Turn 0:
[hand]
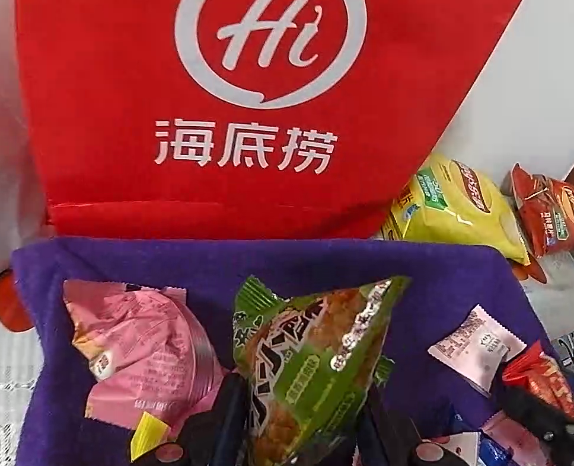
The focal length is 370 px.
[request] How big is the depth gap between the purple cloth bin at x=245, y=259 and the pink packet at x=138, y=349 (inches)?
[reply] 3
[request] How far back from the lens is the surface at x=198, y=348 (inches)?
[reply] 6
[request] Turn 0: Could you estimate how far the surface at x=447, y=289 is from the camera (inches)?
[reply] 10
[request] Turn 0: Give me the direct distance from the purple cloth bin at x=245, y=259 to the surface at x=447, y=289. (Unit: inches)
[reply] 6
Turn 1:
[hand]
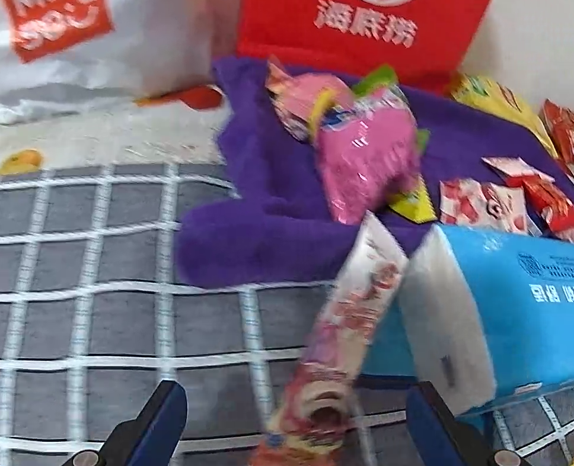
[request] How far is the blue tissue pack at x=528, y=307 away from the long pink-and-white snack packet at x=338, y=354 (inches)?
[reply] 4
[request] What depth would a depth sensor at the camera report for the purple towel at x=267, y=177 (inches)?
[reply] 8
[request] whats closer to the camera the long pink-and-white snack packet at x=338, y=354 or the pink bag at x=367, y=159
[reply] long pink-and-white snack packet
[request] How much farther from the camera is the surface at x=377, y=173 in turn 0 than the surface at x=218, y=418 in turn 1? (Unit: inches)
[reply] 3
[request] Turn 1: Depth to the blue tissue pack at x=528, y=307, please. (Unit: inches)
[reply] 5
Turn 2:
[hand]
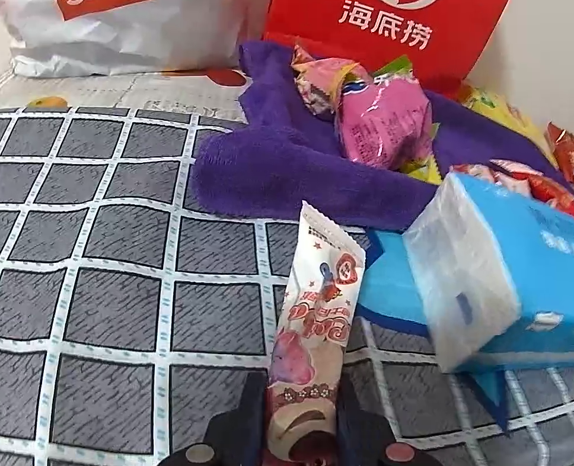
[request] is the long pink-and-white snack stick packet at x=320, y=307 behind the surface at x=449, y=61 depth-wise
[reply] No.
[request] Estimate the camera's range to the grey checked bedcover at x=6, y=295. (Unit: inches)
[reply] 5
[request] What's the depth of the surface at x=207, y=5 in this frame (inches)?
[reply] 11
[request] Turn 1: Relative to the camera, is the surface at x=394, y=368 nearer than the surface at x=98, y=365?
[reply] No.
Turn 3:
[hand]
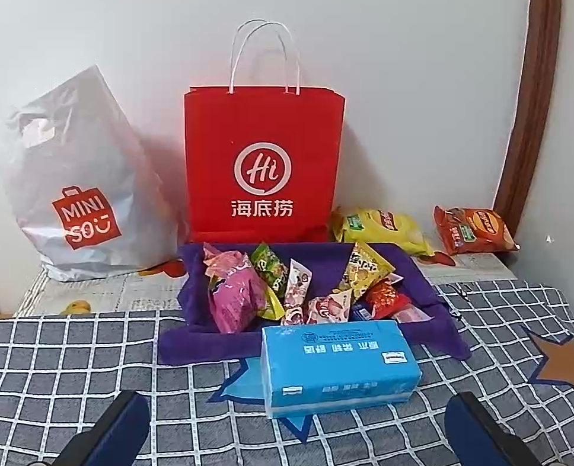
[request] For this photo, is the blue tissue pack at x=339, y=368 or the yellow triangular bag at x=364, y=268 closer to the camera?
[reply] blue tissue pack
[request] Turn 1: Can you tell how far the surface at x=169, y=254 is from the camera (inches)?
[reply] 7
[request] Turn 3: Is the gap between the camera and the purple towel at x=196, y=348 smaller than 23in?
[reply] Yes.
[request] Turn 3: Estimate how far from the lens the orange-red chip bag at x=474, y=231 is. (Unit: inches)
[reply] 27
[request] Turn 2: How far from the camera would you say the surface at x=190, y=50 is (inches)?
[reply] 12
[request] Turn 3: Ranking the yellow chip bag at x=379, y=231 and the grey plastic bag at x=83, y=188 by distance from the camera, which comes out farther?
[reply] yellow chip bag
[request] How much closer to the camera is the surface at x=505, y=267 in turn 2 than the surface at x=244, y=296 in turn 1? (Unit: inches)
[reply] 2
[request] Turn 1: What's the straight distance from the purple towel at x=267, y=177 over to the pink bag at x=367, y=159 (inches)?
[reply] 2
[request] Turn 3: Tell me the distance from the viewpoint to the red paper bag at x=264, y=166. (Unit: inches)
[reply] 21
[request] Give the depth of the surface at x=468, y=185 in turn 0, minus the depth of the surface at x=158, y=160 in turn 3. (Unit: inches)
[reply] -12
